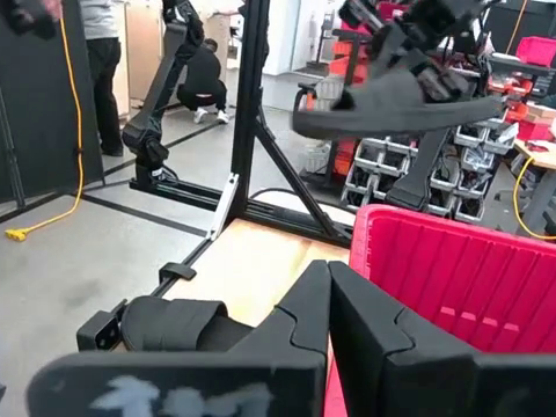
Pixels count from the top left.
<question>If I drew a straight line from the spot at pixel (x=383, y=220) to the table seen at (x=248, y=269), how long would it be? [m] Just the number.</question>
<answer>0.28</answer>
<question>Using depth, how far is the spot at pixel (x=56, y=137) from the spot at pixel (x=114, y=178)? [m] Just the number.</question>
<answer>0.48</answer>
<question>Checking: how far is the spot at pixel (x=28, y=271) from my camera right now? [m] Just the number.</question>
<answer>1.72</answer>
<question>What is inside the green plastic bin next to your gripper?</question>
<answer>The bin next to my gripper is bright pink, not green, and I can't see what's inside it.</answer>
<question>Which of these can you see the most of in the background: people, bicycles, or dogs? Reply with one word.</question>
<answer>People</answer>
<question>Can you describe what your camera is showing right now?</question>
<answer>My gripper is over a wooden surface beside a bin, with a dark shoe held up by another robot arm, and there are people and cluttered racks in the workshop behind.</answer>
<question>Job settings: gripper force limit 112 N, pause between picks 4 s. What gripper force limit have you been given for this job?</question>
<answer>My gripper force limit for this job is 112 N.</answer>
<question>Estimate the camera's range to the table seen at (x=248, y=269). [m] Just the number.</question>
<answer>0.70</answer>
